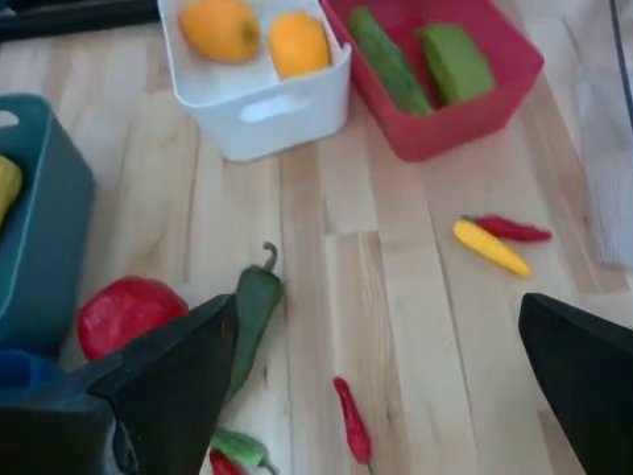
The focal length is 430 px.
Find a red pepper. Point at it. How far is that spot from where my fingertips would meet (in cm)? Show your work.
Where the fingertips would meet: pixel (380, 317), depth ≈ 11.0 cm
Red pepper: pixel (508, 230), depth ≈ 32.8 cm
Ahead = object depth - fingertip depth = 32.8 - 11.0 = 21.8 cm
Right of the fingertips ≈ 11.9 cm
Down from the fingertips ≈ -2.8 cm
Straight-line distance = sqrt(ahead^2 + right^2 + down^2) = sqrt(21.8^2 + 11.9^2 + (-2.8)^2) = 25.0 cm
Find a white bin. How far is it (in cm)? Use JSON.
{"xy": [261, 112], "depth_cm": 33.7}
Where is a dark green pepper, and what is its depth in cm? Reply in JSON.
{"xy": [259, 284], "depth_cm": 30.0}
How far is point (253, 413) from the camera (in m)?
0.293
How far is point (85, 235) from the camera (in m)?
0.361
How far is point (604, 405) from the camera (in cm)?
7.7
